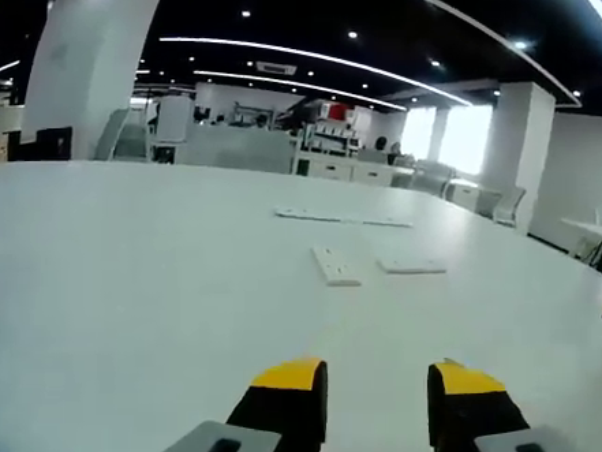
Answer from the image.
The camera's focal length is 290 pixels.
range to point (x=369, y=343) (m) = 0.2
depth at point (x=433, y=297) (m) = 0.3
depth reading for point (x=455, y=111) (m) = 5.4
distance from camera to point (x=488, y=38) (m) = 2.5
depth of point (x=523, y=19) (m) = 1.8
